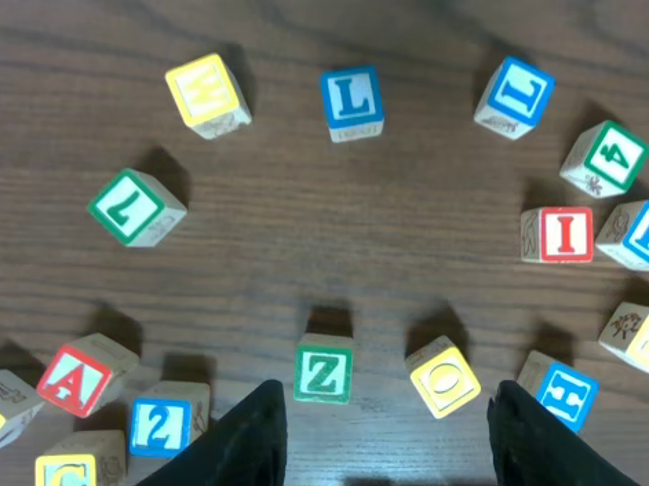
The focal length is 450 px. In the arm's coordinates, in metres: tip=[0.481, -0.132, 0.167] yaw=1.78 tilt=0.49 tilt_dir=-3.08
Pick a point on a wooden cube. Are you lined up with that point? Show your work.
Wooden cube: at (441, 373)
Going straight down, the gripper lands at: (359, 313)
Error right in the picture ≈ 0.043 m
Error up in the picture ≈ -0.029 m
Picture right, in the arm's axes = (cos(yaw), sin(yaw)) = (cos(1.78), sin(1.78)) = (-0.208, 0.978)
Picture up, in the arm's axes = (-sin(yaw), cos(yaw)) = (-0.978, -0.208)
Move = error right × picture right + error up × picture up = 0.043 × (-0.208, 0.978) + (-0.029) × (-0.978, -0.208) = (0.019, 0.048) m
New position = tip + move = (0.481, -0.132) + (0.019, 0.048) = (0.500, -0.084) m
Length of the move = √(0.019² + 0.048²) = 0.052 m
Lined up (within 0.02 m)? 0.052 ≥ 0.02, so no
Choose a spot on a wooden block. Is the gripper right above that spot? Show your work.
Wooden block: at (93, 365)
Going straight down, the gripper lands at: (359, 313)
Error right in the picture ≈ -0.137 m
Error up in the picture ≈ -0.024 m
Picture right, in the arm's axes = (cos(yaw), sin(yaw)) = (cos(1.78), sin(1.78)) = (-0.208, 0.978)
Picture up, in the arm's axes = (-sin(yaw), cos(yaw)) = (-0.978, -0.208)
Move = error right × picture right + error up × picture up = -0.137 × (-0.208, 0.978) + (-0.024) × (-0.978, -0.208) = (0.052, -0.129) m
New position = tip + move = (0.481, -0.132) + (0.052, -0.129) = (0.533, -0.261) m
Length of the move = √(0.052² + (-0.129)²) = 0.139 m
Lined up (within 0.02 m)? 0.139 ≥ 0.02, so no
